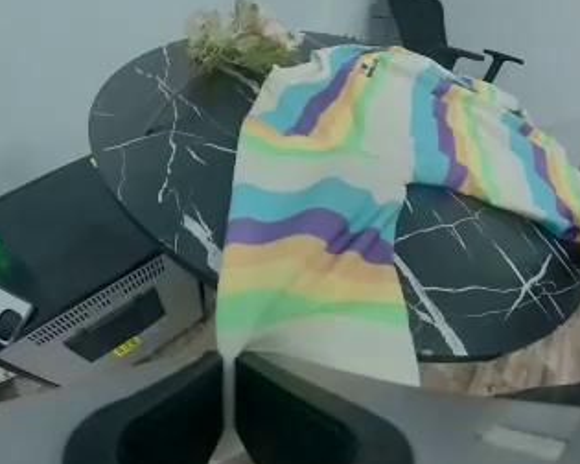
1. Check the photo: how much farther is pixel x=174, y=21 than pixel x=170, y=407?
0.589 m.
2. Could you tell me how far apart pixel x=174, y=21 and pixel x=256, y=45 really are?
0.573 m.
3. how far away is pixel x=256, y=45 from the camera in this shot
0.341 m.
4. Which has the lower depth value, pixel x=157, y=131 or pixel x=155, y=435?
Pixel x=155, y=435.
5. distance camera pixel x=8, y=350
0.275 m.
6. how about pixel x=92, y=192, is it farther than 1 m from the camera
True or false?
False.
7. Pixel x=155, y=435 from pixel x=8, y=350, distance?
0.463 m.
